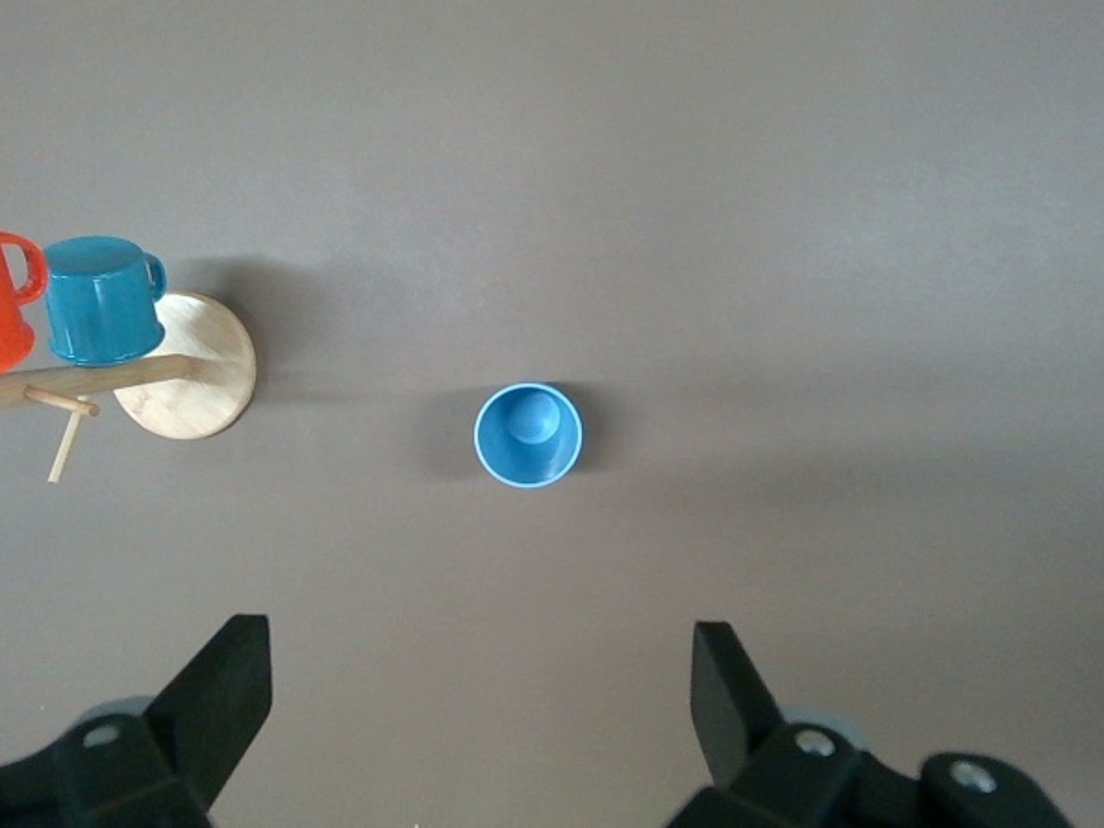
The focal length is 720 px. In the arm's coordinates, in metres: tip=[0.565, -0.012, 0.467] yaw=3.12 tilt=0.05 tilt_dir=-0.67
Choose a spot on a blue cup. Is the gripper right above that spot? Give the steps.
Blue cup: pixel (104, 289)
Spot straight below the gripper: (537, 430)
Offset right in the image ≈ -0.283 m
Offset up in the image ≈ 0.117 m
Image right, in the arm's axes = (cos(yaw), sin(yaw)) = (cos(3.12), sin(3.12)) = (-1.000, 0.022)
Image up, in the arm's axes = (-sin(yaw), cos(yaw)) = (-0.022, -1.000)
Move = offset right × image right + offset up × image up = -0.283 × (-1.000, 0.022) + 0.117 × (-0.022, -1.000) = (0.280, -0.123) m
Goal = tip + move = (0.565, -0.012) + (0.280, -0.123) = (0.845, -0.135) m
Distance to move = √(0.280² + (-0.123)²) = 0.306 m
Lined up (within 0.02 m)? 0.306 ≥ 0.02, so no
